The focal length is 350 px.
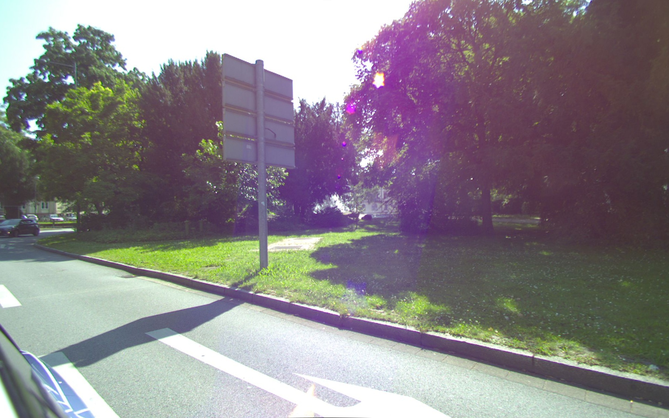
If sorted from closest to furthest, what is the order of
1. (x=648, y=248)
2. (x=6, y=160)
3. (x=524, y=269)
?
(x=524, y=269)
(x=648, y=248)
(x=6, y=160)

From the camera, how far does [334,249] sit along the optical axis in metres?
11.0

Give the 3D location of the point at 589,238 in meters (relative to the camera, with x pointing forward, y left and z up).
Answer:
(10.02, -7.51, -0.86)

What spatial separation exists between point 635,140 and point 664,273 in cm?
399

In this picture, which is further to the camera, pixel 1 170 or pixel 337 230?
pixel 1 170

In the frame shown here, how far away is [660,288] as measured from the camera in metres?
5.34

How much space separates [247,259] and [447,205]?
36.0 ft

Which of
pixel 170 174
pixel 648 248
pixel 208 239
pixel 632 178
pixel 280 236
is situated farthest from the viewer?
pixel 170 174

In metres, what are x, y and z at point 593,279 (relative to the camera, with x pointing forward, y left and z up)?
(5.89, -4.48, -1.19)

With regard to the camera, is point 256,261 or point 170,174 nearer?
point 256,261

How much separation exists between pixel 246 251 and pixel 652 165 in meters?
10.9

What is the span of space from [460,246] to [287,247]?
5.75 m

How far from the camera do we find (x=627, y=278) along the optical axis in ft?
19.2

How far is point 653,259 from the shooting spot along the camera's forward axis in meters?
7.61

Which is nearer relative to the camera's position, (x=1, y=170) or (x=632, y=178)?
(x=632, y=178)

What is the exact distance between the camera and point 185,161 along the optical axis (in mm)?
21752

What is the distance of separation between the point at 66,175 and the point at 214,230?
834cm

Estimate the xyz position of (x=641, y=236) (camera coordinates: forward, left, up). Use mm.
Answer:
(9346, -8408, -750)

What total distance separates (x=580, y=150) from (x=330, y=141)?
16766 mm

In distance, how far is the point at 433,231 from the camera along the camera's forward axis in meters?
17.0

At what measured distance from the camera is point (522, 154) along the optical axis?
909cm

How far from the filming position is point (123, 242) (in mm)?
17044

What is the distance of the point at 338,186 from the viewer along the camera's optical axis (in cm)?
2789
